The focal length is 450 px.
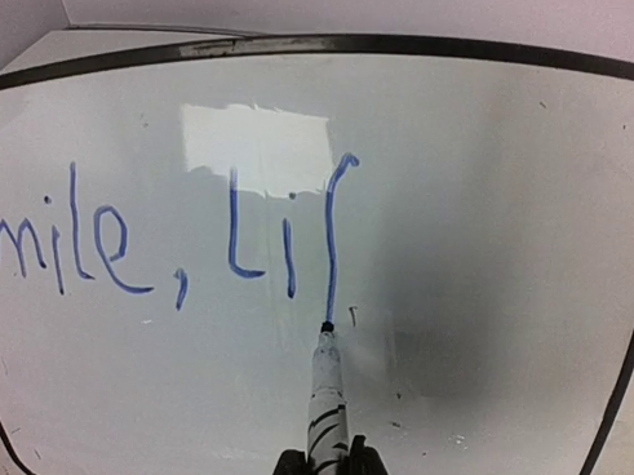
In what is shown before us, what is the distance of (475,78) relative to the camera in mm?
115

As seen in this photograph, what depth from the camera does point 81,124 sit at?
0.419 ft

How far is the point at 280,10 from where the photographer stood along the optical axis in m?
0.534

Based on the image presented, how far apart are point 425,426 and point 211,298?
88 millimetres

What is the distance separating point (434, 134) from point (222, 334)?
92mm

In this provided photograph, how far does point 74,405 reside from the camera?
0.550 ft

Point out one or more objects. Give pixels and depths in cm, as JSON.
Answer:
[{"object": "white marker", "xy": [331, 399], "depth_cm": 11.1}, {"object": "board", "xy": [505, 192], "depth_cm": 12.2}]

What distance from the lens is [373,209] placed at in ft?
0.419

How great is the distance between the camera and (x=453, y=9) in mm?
445

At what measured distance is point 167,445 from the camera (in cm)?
16.5

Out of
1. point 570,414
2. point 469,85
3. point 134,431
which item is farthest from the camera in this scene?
point 134,431

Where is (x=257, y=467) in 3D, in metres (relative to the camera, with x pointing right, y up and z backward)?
(-0.024, -0.093, -0.163)

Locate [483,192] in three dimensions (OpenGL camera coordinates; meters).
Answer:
(0.048, 0.013, -0.122)

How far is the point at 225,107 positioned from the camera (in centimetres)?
12.1

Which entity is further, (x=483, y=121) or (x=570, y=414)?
(x=570, y=414)

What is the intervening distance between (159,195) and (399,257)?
7.6 centimetres

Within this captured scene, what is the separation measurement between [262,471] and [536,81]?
172 mm

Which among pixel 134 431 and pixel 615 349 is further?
pixel 134 431
